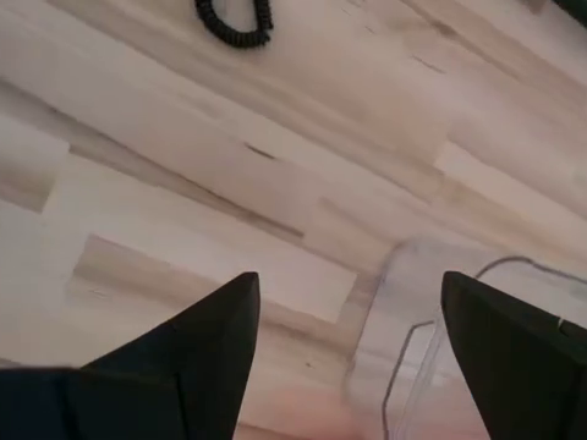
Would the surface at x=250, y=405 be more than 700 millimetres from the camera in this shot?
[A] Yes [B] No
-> B
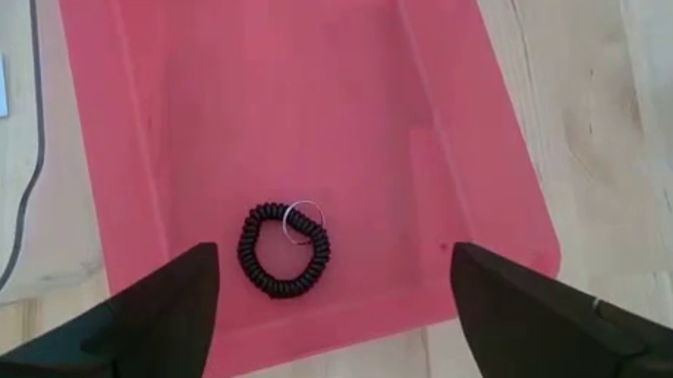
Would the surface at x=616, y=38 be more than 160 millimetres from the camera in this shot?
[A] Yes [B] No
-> A
